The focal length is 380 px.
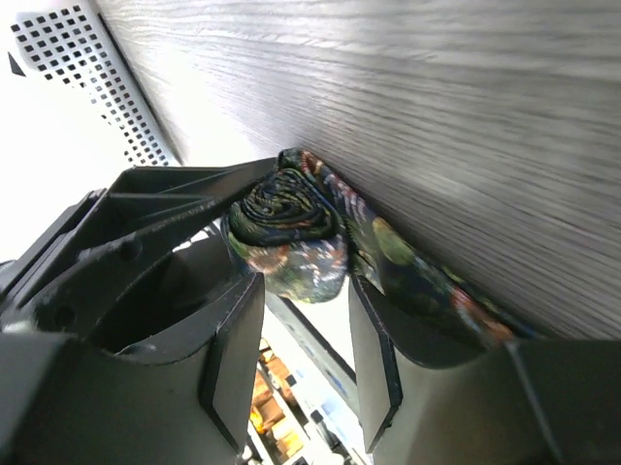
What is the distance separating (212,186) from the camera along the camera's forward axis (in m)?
0.184

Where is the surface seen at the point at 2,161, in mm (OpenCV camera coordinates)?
(-421, -96, 511)

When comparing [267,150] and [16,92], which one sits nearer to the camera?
[267,150]

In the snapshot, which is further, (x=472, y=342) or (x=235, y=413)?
(x=472, y=342)

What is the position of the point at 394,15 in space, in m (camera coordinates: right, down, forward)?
(0.019, -0.051, 0.089)

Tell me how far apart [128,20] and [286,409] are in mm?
3821

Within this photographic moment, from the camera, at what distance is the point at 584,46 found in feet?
0.198

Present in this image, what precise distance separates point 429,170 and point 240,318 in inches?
2.60

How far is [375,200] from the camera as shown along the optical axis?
14.3 cm

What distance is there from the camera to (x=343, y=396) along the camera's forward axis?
454mm

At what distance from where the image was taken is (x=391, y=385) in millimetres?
69

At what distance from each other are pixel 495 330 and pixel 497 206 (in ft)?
0.131

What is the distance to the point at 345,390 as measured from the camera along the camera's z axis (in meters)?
0.418

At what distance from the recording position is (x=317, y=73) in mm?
129

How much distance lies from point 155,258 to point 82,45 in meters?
0.428

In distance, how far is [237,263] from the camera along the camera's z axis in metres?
0.173

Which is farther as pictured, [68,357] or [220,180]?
[220,180]

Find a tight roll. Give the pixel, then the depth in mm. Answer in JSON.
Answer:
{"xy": [291, 228], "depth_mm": 160}
